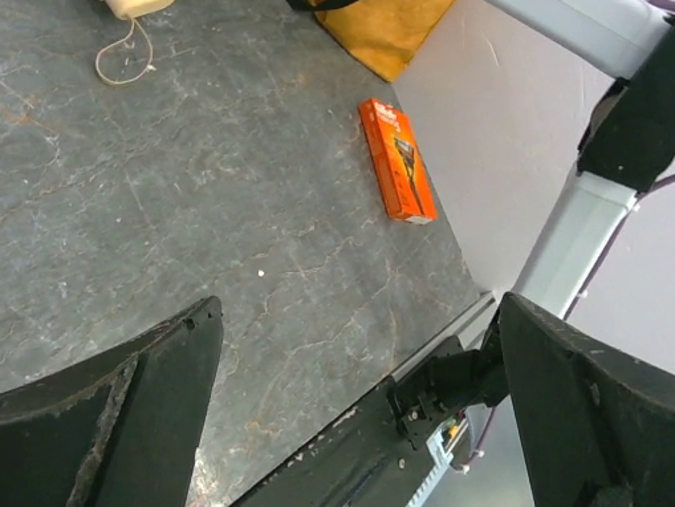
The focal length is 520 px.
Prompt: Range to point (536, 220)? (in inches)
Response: 32.2 in

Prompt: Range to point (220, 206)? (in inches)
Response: 18.4 in

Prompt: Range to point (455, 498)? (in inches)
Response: 23.5 in

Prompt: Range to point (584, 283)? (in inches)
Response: 18.5 in

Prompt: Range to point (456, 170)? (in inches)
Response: 34.3 in

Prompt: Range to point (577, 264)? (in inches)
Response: 18.2 in

